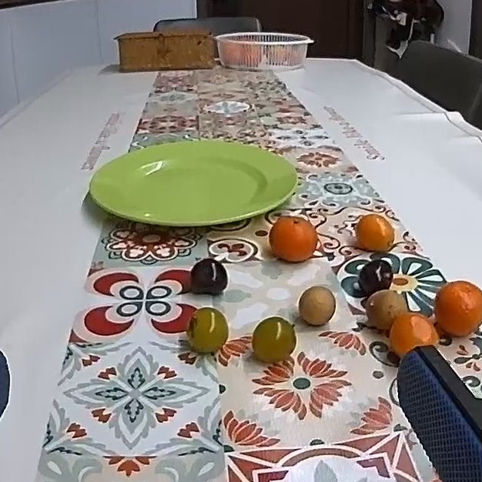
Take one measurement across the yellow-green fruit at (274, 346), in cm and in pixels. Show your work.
Actual size ≈ 2.9 cm
Edge pixels: (274, 316), (274, 363)
Size in pixels = 363 - 316 = 47 px
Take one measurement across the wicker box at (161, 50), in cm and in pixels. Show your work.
Actual size ≈ 25.3 cm
Edge pixels: (119, 52), (214, 48)
Size in pixels = sqrt((214 - 119)^2 + (52 - 48)^2) = 95 px
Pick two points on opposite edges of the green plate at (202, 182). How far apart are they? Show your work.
Actual size ≈ 21.7 cm
Edge pixels: (90, 183), (296, 183)
Size in pixels = 296 - 90 = 206 px
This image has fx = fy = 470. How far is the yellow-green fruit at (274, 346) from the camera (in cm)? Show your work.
Distance = focal length * actual size / size in pixels = 470 * 2.9 / 47 = 29.0 cm
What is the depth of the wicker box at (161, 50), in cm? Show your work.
Distance = focal length * actual size / size in pixels = 470 * 25.3 / 95 = 125.2 cm
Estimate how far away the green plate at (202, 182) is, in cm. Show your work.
Distance = focal length * actual size / size in pixels = 470 * 21.7 / 206 = 49.5 cm
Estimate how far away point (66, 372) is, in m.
0.279
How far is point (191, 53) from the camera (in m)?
1.196
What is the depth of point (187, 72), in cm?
117.9
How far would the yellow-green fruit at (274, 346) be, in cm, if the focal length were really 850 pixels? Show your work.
Distance = focal length * actual size / size in pixels = 850 * 2.9 / 47 = 52.4 cm
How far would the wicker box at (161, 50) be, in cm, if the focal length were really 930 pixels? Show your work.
Distance = focal length * actual size / size in pixels = 930 * 25.3 / 95 = 247.7 cm
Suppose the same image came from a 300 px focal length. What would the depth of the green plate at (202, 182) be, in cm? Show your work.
Distance = focal length * actual size / size in pixels = 300 * 21.7 / 206 = 31.6 cm
